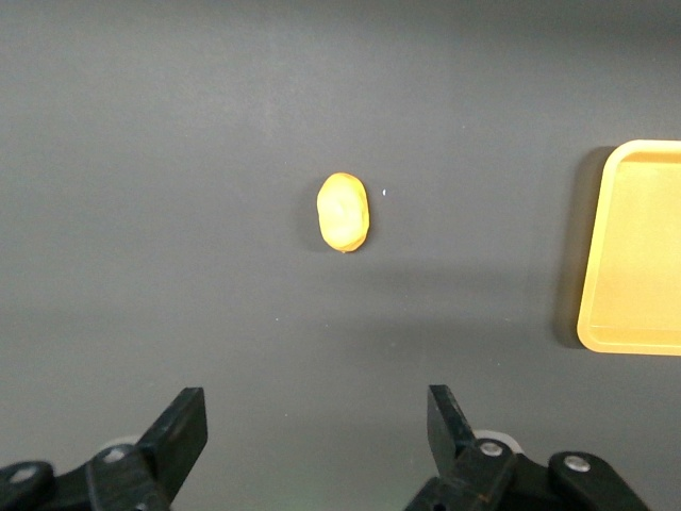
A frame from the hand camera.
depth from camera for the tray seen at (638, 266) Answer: The tray seen at (638, 266) sits about 52.3 centimetres away.
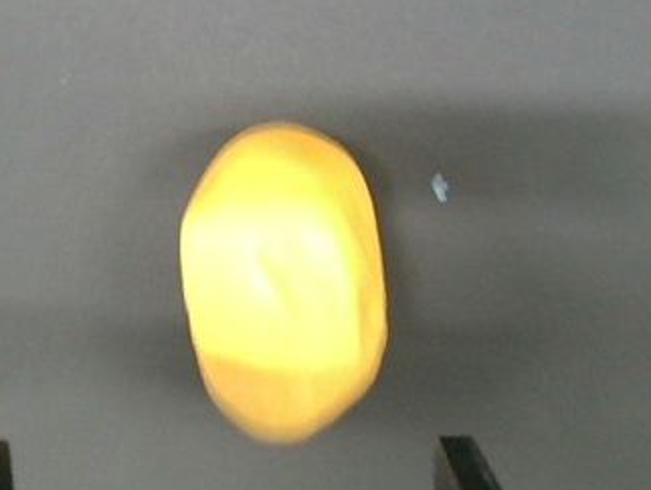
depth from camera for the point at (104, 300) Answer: The point at (104, 300) sits about 27.3 centimetres away.
